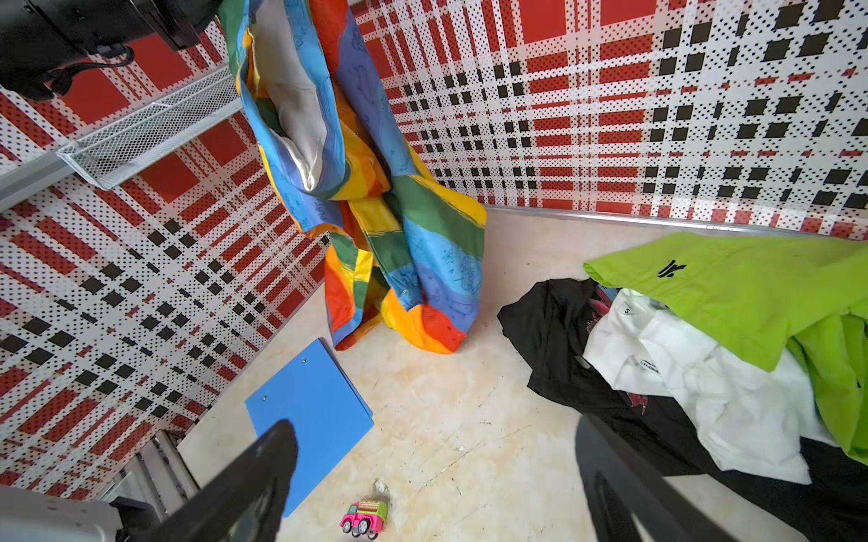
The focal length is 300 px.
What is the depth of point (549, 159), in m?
0.635
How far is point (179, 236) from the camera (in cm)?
58.2
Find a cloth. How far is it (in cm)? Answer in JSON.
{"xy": [357, 189], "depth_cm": 32.4}
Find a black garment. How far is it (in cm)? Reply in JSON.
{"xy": [547, 322], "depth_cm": 43.3}
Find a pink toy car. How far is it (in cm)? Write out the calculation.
Location: (363, 520)
Edge pixels: (344, 516), (385, 521)
Apparent size = sqrt((385 - 344)^2 + (521 - 516)^2) = 41 px
True size ≈ 5.1 cm
Distance from the camera = focal length * true size / apparent size = 300 * 5.1 / 41 = 37.3 cm
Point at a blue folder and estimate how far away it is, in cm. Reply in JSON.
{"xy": [312, 396], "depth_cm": 53.4}
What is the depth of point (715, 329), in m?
0.289
